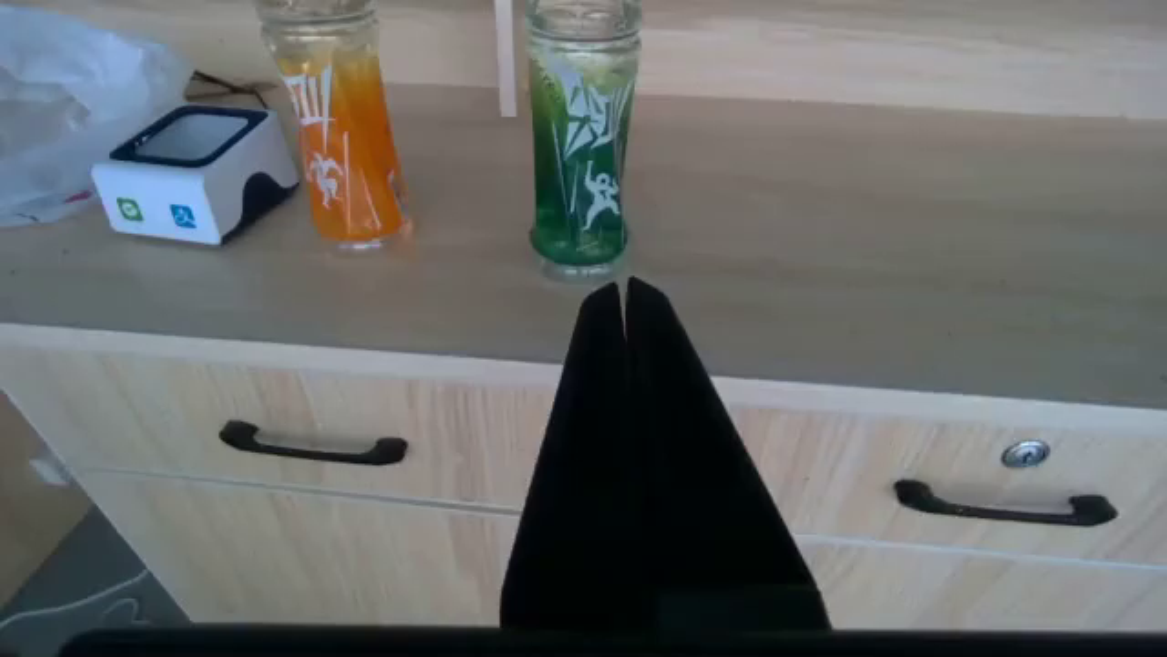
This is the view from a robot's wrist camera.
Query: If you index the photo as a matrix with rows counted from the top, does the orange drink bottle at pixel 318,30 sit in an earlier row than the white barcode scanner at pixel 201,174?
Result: yes
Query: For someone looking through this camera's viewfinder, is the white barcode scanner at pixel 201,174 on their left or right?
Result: left
